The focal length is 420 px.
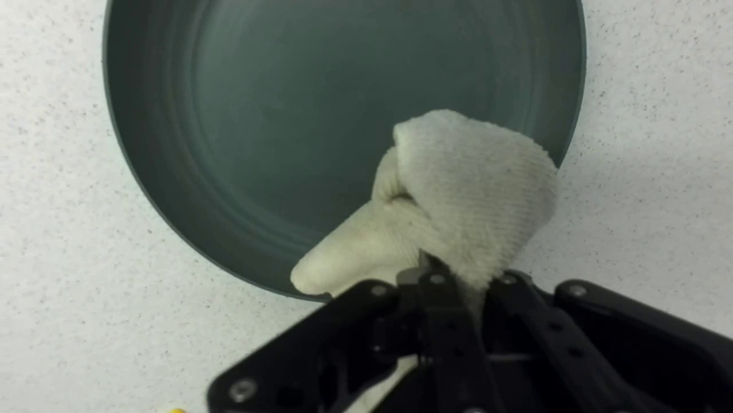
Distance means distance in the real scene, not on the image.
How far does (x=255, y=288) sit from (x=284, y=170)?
0.329 ft

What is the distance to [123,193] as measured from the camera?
0.892ft

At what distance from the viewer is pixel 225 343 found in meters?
0.333

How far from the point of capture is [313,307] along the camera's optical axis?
1.077 ft

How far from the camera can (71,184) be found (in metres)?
0.265

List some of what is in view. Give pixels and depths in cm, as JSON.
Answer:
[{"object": "cloth", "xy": [475, 177], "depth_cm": 14.0}, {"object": "plate", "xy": [320, 86], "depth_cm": 25.3}]

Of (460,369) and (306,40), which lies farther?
(306,40)

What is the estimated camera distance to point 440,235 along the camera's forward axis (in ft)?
0.469

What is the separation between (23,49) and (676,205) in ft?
1.435

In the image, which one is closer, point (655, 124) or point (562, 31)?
point (562, 31)

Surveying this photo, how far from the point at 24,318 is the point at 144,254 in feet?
0.337

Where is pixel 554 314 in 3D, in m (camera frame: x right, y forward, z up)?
(0.045, 0.102, -0.026)

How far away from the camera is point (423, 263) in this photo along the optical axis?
151mm

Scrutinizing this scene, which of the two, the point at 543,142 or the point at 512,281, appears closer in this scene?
the point at 512,281

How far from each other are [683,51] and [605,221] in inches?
4.79

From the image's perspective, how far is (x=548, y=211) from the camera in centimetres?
14.5

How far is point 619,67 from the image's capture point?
0.268 m

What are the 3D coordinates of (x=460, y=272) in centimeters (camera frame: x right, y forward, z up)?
(3.0, 13.6, -2.1)
